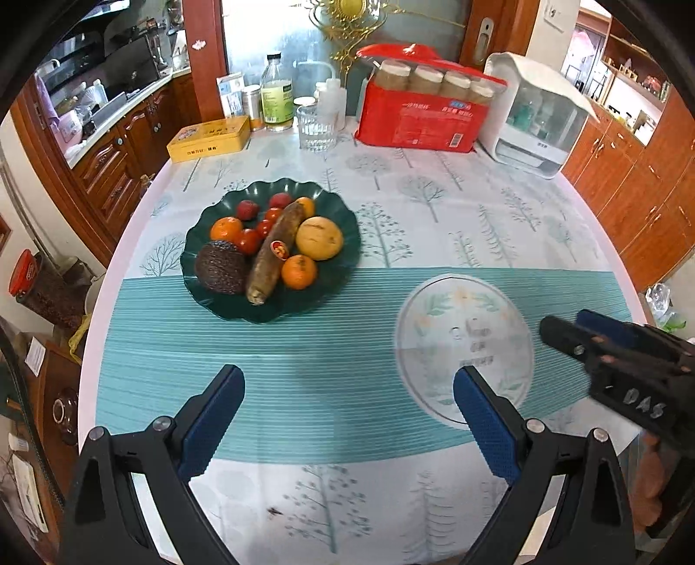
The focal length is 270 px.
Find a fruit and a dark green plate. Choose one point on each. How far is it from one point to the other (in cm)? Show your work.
Fruit: at (319, 238), depth ≈ 29.9 cm
Dark green plate: at (286, 300), depth ≈ 30.0 cm
Difference in the image plane ≈ 8.1 cm
Depth difference = 30.0 − 29.9 = 0.1 cm
Distance = √(difference in the image plane² + depth difference²) = √(8.1² + 0.1²) = 8.1 cm
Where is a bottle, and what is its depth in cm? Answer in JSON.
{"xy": [276, 79], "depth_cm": 42.4}
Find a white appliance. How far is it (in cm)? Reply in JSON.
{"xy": [534, 122], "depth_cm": 41.9}
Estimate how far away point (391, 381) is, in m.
0.273
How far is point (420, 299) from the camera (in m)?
0.325
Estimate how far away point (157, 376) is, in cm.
25.0
